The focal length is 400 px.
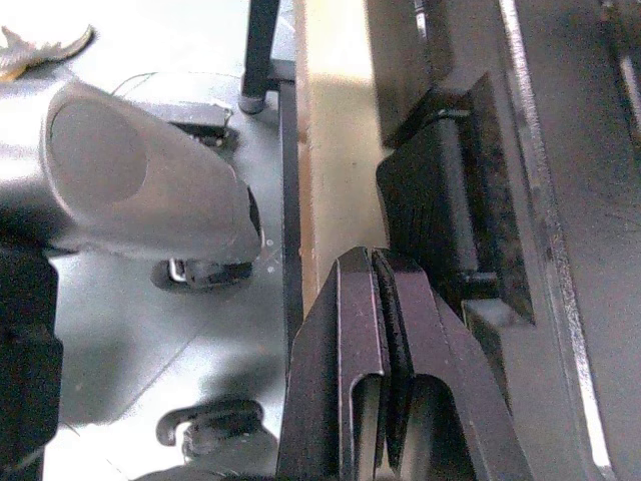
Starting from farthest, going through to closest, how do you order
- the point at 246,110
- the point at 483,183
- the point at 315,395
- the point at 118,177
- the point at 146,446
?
the point at 246,110 > the point at 146,446 > the point at 118,177 > the point at 483,183 > the point at 315,395

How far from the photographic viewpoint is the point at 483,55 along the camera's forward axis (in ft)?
0.313

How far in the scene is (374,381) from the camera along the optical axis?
0.062 metres

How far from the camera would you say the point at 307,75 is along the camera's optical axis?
4.84 inches

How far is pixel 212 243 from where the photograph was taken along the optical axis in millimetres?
360

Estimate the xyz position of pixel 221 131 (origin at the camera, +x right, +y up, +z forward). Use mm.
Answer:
(-196, 223, 818)

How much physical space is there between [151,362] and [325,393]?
0.745 m

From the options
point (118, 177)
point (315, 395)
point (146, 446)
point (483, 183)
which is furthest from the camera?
point (146, 446)

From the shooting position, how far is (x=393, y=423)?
0.065 m

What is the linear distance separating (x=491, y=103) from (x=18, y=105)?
0.703 feet

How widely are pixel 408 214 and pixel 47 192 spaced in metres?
0.182

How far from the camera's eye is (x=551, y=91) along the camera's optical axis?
100mm

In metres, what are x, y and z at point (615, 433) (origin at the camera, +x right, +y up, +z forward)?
(0.063, -0.041, 0.082)

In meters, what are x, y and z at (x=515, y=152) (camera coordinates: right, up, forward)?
(0.044, 0.019, 0.086)

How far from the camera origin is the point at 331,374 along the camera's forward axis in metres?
0.063

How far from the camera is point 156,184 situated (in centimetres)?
25.7

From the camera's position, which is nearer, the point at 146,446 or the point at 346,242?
the point at 346,242

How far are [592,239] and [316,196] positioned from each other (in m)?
0.068

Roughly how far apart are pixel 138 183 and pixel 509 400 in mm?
233

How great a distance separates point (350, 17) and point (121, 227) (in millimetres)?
184

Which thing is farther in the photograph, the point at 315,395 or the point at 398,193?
the point at 398,193

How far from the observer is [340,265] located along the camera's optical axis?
8.2 cm
